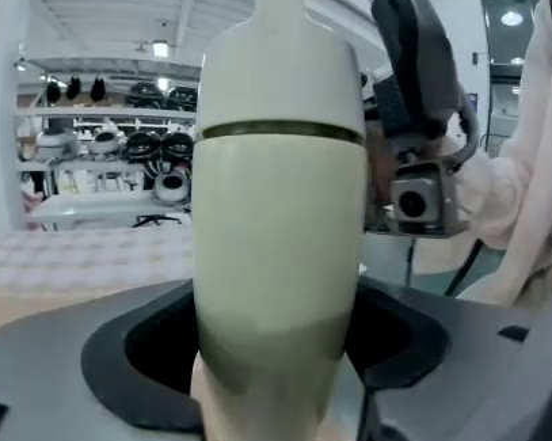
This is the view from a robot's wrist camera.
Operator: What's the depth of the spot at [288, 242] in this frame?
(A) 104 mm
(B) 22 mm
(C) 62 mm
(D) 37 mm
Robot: A
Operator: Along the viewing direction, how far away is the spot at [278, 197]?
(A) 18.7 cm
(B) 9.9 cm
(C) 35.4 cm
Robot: B
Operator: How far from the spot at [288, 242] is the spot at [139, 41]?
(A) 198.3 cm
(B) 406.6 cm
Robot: B
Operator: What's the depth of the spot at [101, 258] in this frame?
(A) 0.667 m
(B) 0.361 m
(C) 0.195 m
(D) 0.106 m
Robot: B
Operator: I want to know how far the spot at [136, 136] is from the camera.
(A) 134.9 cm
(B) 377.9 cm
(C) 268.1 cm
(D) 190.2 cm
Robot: A
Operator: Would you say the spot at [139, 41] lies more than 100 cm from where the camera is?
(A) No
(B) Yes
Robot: B
